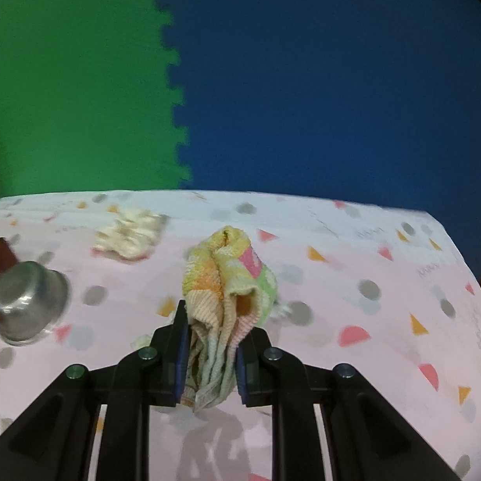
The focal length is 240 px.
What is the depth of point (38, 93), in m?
0.36
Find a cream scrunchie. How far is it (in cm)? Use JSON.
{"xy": [129, 232], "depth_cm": 31.5}
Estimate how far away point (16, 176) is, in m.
0.50
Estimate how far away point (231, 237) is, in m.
0.14
